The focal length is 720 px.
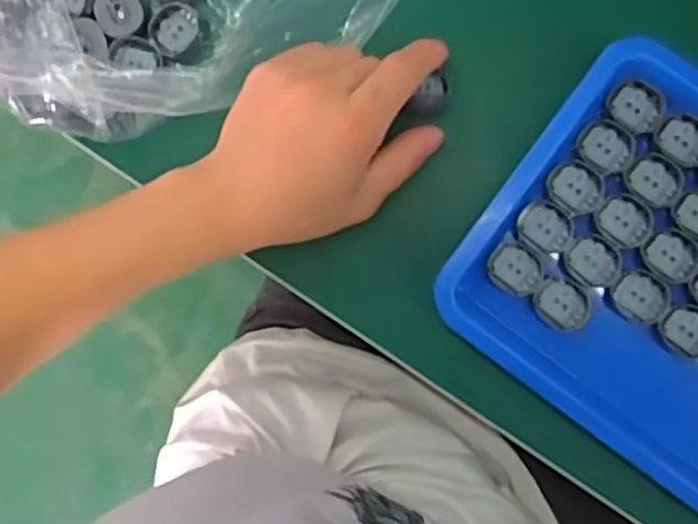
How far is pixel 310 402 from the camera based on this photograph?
18.96 inches

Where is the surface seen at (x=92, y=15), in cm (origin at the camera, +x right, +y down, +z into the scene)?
(-13.8, -13.3, 38.5)

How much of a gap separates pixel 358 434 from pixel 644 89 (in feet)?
0.89

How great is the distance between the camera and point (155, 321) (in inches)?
43.03

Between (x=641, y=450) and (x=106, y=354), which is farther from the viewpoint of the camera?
(x=106, y=354)

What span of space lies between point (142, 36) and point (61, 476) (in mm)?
891

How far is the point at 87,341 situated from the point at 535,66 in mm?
818

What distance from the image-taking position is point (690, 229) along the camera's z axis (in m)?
0.36

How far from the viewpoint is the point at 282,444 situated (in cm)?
47.3

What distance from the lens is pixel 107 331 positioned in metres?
1.09

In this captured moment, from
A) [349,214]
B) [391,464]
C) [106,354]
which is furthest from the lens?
[106,354]

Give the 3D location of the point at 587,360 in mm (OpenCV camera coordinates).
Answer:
(121, 49, 365)

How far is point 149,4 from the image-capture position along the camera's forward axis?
39.1cm

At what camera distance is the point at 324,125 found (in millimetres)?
325

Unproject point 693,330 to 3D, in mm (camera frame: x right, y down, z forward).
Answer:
(174, 34, 361)

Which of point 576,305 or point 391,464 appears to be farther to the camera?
point 391,464

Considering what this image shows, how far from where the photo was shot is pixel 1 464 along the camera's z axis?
1.07 metres

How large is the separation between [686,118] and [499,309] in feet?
0.45

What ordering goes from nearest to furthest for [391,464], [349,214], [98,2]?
[349,214]
[98,2]
[391,464]

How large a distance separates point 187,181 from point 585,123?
202 mm

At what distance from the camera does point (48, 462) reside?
1.09 meters

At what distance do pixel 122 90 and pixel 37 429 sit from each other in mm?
856
